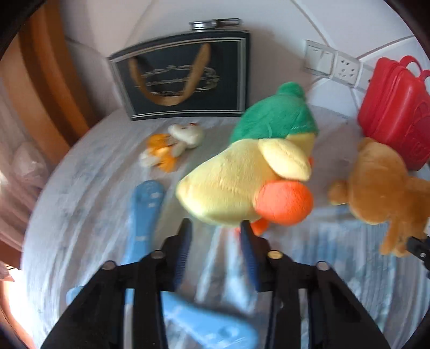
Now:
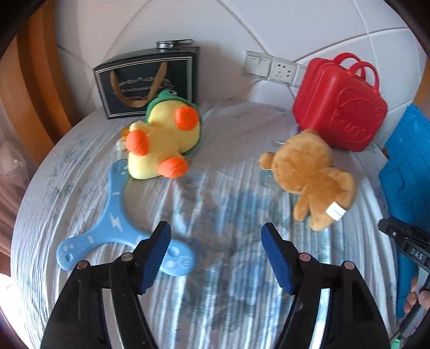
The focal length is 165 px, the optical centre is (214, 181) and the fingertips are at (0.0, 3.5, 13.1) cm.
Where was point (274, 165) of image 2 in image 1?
[353, 195]
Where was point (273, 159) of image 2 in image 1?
[350, 189]
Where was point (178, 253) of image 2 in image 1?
[236, 335]
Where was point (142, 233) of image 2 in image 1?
[183, 303]
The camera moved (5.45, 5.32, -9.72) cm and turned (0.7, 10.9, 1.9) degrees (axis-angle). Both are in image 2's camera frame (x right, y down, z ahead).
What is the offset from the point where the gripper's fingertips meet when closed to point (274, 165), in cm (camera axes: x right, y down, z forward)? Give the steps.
In image 1: (353, 195)
Lens distortion: too large to triangulate
Estimated depth ≈ 27.9 cm
Right of the camera ≈ 10.8 cm
Down from the camera ≈ -2.8 cm
From the fingertips = (right, down, depth) − fingertips = (10.8, -2.8, 27.9) − (0.0, 3.5, 13.1) = (10.8, -6.3, 14.8) cm
Would the fingertips close on that exact spot? no
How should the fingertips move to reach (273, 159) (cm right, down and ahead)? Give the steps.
In image 1: (350, 189)
Lens distortion: too large to triangulate
Estimated depth ≈ 28.7 cm
Right of the camera ≈ 11.0 cm
Down from the camera ≈ -3.9 cm
From the fingertips = (right, down, depth) − fingertips = (11.0, -3.9, 28.7) − (0.0, 3.5, 13.1) = (11.0, -7.4, 15.6) cm
Would the fingertips close on that exact spot? no
